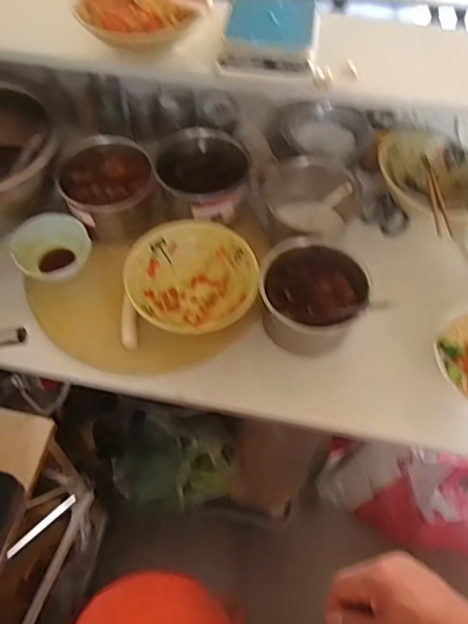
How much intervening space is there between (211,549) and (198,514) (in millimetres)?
79

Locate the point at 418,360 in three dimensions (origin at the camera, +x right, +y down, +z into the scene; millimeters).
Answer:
(287, 75, 878)

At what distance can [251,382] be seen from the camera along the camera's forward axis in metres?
0.821

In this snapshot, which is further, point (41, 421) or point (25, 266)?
point (25, 266)

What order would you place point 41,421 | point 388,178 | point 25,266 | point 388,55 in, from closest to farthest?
point 41,421, point 25,266, point 388,178, point 388,55

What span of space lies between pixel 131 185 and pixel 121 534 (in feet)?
2.418

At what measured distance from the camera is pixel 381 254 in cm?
91.9

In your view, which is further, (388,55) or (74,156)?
(388,55)

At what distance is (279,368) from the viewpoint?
838 millimetres

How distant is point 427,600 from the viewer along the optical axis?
0.414 meters

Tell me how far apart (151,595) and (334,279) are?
1.837 feet

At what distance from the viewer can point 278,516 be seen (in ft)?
3.585

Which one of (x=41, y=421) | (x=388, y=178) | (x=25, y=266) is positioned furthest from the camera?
(x=388, y=178)

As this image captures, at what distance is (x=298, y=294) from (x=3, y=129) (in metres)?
0.569

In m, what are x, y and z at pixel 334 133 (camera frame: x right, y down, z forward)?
(0.172, -0.308, 0.945)

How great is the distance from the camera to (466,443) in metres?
0.866

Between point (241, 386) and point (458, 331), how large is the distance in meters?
0.311

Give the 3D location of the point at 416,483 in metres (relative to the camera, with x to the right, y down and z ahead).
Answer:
(0.371, 0.350, 1.158)

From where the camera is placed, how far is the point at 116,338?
797 millimetres

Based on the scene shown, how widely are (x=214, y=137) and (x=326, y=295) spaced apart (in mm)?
306

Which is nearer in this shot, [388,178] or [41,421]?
[41,421]

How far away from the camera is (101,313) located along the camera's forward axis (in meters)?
0.805

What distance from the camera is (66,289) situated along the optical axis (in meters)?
0.813
